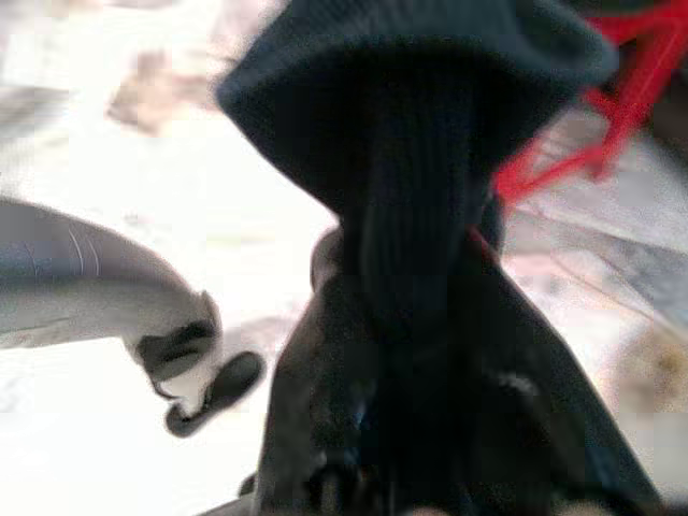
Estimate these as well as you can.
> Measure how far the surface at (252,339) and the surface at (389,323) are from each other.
Around 0.727m.
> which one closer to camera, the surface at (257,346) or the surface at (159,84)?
Going with the surface at (257,346).
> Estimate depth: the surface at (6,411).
Maybe 0.756m.
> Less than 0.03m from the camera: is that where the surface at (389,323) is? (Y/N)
N
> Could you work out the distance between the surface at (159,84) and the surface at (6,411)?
Around 0.747m.
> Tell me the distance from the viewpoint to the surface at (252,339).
It's roughly 0.755m from the lens.
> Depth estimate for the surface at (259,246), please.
Roughly 0.843m.
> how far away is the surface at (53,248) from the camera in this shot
The surface at (53,248) sits about 0.265m away.
